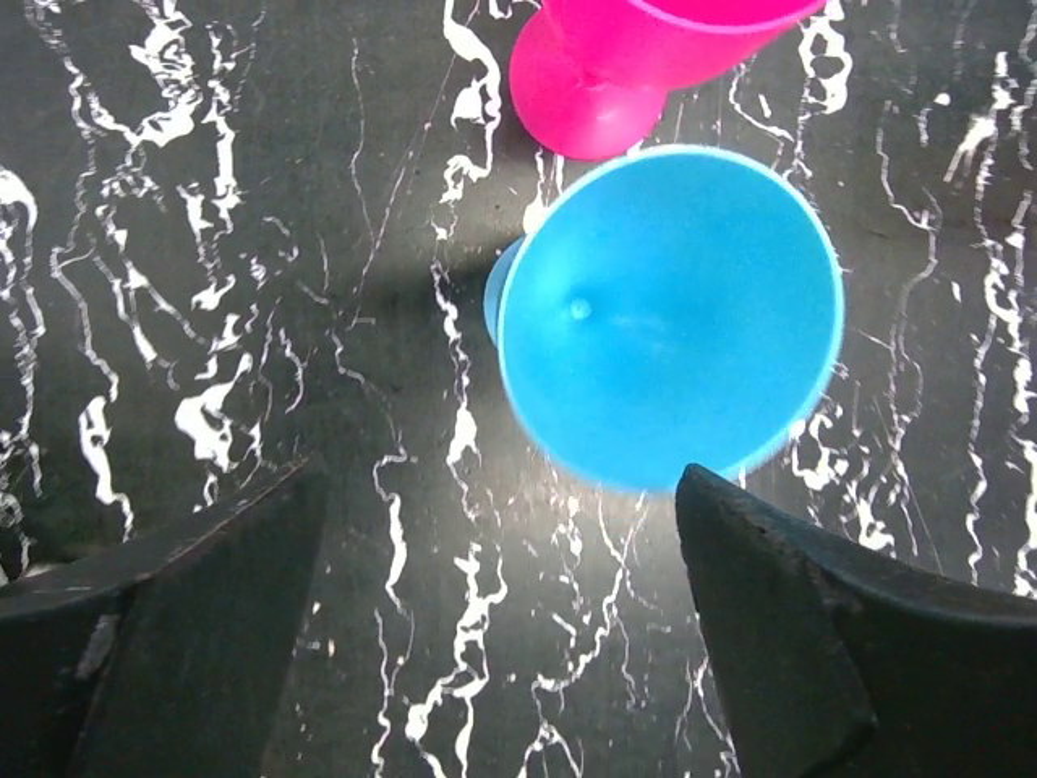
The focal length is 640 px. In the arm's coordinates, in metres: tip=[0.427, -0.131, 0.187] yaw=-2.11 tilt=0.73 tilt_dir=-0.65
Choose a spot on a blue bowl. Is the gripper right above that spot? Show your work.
Blue bowl: pixel (665, 323)
Going straight down, the gripper lands at: (472, 382)
Offset right in the picture ≈ 0.063 m
Offset up in the picture ≈ 0.033 m
Picture right, in the arm's axes = (cos(yaw), sin(yaw)) = (cos(-2.11), sin(-2.11)) = (-0.513, -0.858)
Picture up, in the arm's axes = (-sin(yaw), cos(yaw)) = (0.858, -0.513)
Move = offset right × picture right + offset up × picture up = 0.063 × (-0.513, -0.858) + 0.033 × (0.858, -0.513) = (-0.004, -0.071) m
Goal = tip + move = (0.427, -0.131) + (-0.004, -0.071) = (0.423, -0.202) m
Length of the move = √((-0.004)² + (-0.071)²) = 0.071 m
Lined up (within 0.02 m)? 0.071 ≥ 0.02, so no
